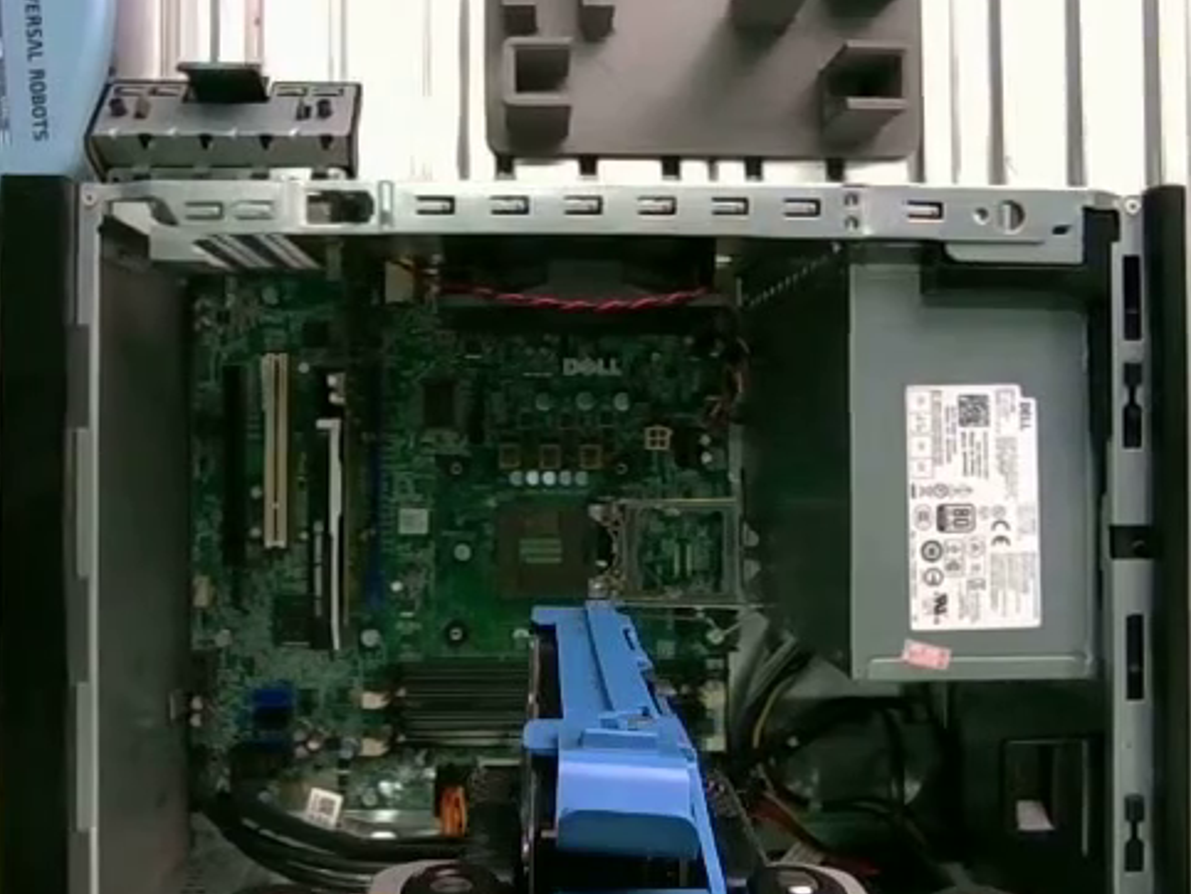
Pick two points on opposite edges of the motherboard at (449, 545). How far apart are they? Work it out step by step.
Physical span: about 24.7 cm
Edges: (195, 544), (743, 547)
Span in the image = sqrt((743 - 195)^2 + (547 - 544)^2) = 548 px
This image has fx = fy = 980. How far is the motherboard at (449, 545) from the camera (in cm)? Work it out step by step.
Distance = focal length * physical span / span in the image = 980 * 24.7 / 548 = 44.2 cm
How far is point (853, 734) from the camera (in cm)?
45.8
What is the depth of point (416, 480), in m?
0.444
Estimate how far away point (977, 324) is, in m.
0.311
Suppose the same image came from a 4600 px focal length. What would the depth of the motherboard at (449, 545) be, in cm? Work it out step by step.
Distance = focal length * physical span / span in the image = 4600 * 24.7 / 548 = 207.3 cm
